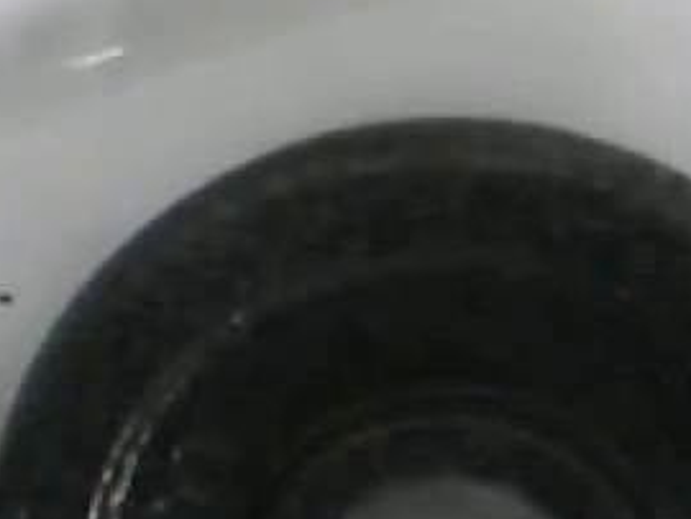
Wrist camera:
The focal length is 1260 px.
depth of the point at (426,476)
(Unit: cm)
~11.9 cm
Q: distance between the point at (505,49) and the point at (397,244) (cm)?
~2.4 cm
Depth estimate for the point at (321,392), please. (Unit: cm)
~11.7 cm
